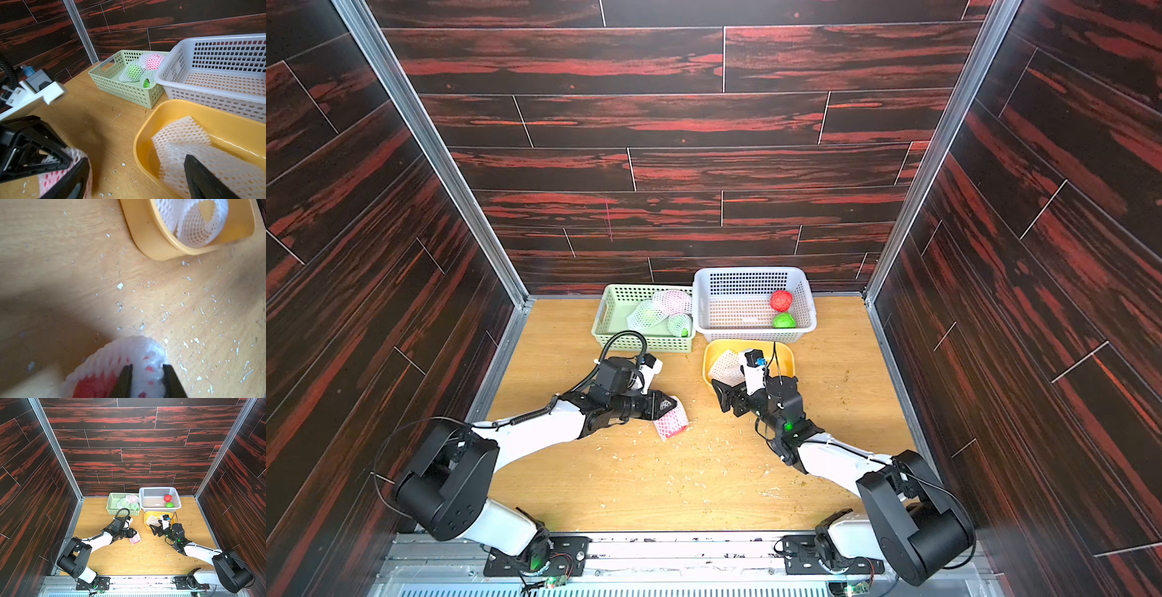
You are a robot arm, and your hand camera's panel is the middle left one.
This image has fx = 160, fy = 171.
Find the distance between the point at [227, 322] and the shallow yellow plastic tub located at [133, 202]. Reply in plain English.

About 258 millimetres apart.

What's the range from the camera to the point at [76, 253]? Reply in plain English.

The camera is 162 millimetres from the point at [76, 253].

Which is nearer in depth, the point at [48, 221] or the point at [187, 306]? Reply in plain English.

It looks like the point at [48, 221] is nearer.

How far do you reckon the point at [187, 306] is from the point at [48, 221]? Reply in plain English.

I'd say 203 millimetres.

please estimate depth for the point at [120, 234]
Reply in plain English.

Estimated at 189 millimetres.

